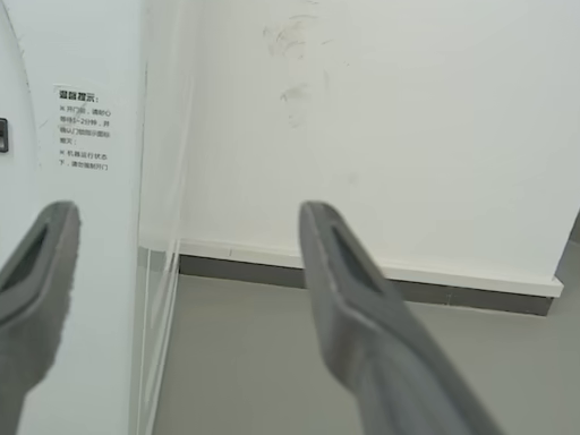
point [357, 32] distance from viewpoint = 87.7 cm
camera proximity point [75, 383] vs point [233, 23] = point [75, 383]
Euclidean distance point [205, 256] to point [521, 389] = 55.0 cm
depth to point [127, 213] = 33.0 cm
